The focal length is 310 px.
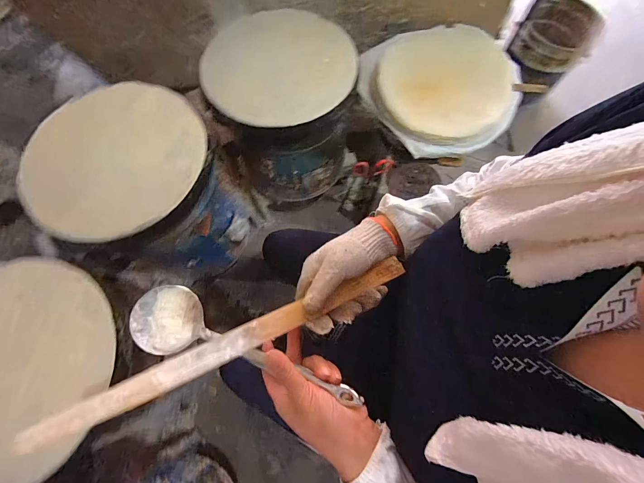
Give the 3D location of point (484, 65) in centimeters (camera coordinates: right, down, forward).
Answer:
(55.7, -60.3, 105.0)

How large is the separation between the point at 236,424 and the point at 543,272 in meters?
1.247

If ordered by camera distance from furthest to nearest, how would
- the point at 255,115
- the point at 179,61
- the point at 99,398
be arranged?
the point at 179,61 → the point at 255,115 → the point at 99,398

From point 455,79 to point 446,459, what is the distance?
1.129m

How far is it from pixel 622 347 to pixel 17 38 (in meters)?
1.723

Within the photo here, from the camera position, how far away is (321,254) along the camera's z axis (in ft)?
1.208

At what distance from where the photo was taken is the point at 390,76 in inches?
37.72

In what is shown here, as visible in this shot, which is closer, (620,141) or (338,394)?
(620,141)

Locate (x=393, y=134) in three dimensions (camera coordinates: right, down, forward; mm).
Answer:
(215, -321, 920)

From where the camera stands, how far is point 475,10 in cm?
109.3

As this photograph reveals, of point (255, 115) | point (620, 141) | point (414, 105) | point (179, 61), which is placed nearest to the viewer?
point (620, 141)

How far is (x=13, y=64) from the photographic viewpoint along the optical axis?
1092 mm

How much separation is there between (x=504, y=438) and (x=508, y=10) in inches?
58.07

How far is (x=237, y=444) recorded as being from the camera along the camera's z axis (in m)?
1.093

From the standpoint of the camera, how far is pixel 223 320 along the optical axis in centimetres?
122.5

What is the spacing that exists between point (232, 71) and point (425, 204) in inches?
23.46

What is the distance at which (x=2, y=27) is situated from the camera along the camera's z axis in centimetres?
103.2

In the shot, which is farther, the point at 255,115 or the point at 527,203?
the point at 255,115

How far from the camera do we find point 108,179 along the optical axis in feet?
1.909

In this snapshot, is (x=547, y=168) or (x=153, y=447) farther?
(x=153, y=447)

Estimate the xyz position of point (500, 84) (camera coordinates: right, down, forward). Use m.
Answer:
(0.598, -0.525, 1.027)

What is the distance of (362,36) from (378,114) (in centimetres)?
48.2

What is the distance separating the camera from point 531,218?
21.8 cm
